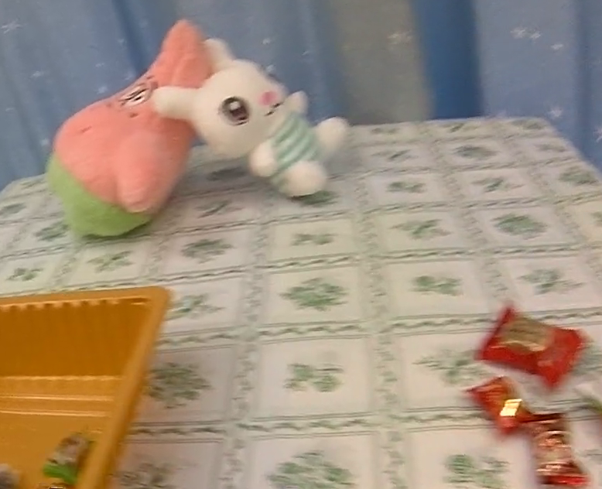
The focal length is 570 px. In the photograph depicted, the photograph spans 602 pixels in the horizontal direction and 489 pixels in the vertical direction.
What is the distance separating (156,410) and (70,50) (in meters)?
0.758

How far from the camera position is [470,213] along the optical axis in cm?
55.5

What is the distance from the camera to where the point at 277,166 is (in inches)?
23.16

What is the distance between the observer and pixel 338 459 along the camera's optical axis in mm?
334

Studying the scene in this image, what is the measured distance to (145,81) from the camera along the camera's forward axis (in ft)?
1.973

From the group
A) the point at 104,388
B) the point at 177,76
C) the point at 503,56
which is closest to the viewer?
the point at 104,388

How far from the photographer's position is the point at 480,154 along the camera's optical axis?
67.1 centimetres

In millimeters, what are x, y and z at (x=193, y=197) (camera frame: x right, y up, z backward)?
(-122, 55, -660)

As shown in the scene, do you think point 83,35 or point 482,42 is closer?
point 482,42

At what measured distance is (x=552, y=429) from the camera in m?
0.321

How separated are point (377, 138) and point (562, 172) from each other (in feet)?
0.787

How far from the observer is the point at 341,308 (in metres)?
0.452

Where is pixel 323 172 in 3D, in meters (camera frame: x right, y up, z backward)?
(0.024, 0.073, -0.588)

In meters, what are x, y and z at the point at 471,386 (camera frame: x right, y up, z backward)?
(0.118, -0.090, -0.372)

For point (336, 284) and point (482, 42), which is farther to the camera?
point (482, 42)

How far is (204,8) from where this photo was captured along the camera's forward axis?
0.826 meters

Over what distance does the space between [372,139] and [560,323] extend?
15.35 inches

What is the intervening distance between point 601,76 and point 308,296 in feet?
2.060

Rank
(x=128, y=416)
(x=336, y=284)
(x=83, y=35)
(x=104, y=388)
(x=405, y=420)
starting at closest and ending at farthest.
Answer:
(x=128, y=416)
(x=405, y=420)
(x=104, y=388)
(x=336, y=284)
(x=83, y=35)

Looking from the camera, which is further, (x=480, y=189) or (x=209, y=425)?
(x=480, y=189)

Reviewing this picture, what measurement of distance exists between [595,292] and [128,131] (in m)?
0.454

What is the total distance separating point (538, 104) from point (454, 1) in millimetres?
187

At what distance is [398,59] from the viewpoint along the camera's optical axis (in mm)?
741
